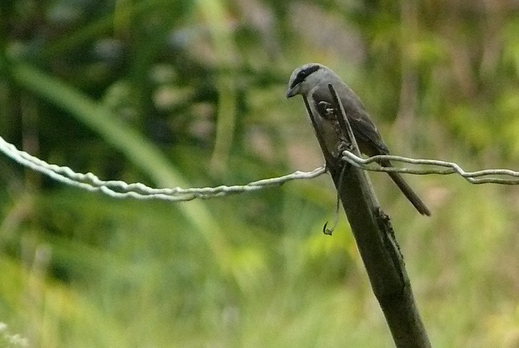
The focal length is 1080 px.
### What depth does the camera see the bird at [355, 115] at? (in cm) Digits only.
95.8

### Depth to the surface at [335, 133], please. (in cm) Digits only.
89.5

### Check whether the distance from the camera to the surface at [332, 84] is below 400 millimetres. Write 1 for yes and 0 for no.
0

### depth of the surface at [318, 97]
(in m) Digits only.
0.922

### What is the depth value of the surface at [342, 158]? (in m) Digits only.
0.871

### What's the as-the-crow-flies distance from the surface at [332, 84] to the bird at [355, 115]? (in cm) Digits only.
5.0

